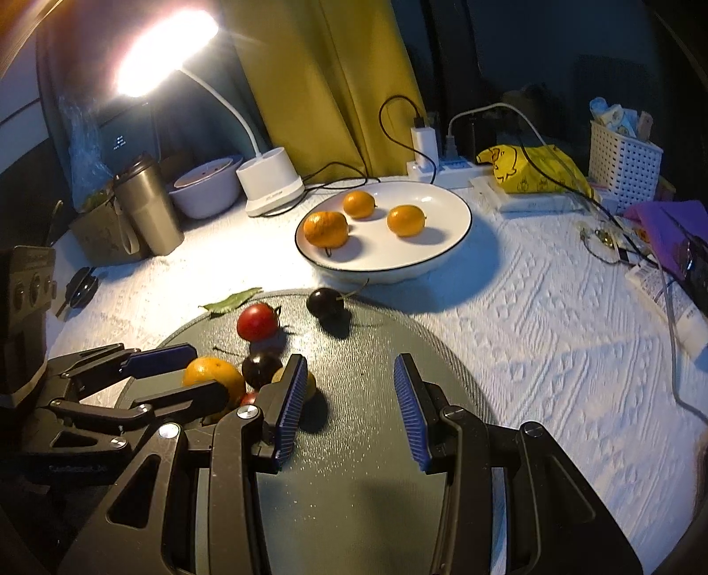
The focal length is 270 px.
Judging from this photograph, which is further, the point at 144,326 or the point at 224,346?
the point at 144,326

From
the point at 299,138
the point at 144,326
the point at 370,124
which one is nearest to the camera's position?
the point at 144,326

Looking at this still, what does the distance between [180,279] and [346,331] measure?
252 millimetres

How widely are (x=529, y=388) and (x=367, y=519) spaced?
12.2 centimetres

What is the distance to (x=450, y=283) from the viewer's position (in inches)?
8.59

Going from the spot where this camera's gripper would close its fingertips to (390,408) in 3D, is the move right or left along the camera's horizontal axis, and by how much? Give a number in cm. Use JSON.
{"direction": "right", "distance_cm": 2.2}

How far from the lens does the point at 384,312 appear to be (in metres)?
0.207

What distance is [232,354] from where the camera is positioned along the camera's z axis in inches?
8.02

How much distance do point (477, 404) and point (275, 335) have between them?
0.157 meters

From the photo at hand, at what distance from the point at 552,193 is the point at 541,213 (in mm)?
33

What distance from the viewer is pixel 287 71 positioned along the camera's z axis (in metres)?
0.298

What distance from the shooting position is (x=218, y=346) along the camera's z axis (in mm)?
214

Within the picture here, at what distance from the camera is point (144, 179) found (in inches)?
11.57

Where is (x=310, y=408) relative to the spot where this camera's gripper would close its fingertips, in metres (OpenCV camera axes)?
(-0.027, 0.039, 0.030)

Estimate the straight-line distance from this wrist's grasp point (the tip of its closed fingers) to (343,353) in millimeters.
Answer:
58

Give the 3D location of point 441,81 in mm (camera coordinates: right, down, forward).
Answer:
(146, -336, 329)

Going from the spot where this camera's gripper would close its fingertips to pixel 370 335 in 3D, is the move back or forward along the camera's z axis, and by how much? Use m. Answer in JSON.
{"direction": "forward", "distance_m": 0.064}

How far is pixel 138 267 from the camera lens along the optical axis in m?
0.369

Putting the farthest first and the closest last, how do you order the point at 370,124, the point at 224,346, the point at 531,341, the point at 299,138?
the point at 299,138 > the point at 370,124 > the point at 224,346 > the point at 531,341

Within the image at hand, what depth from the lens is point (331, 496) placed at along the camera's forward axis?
115 mm

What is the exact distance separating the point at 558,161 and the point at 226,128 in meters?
0.499

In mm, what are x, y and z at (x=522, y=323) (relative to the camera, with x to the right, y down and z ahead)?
(127, 25, 172)

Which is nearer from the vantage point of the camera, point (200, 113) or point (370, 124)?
point (370, 124)

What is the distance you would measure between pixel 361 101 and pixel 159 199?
34.5cm

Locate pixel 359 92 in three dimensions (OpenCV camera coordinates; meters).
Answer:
(0.012, -0.290, 0.326)

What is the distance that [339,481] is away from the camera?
0.122 m

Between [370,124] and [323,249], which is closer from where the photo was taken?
[323,249]
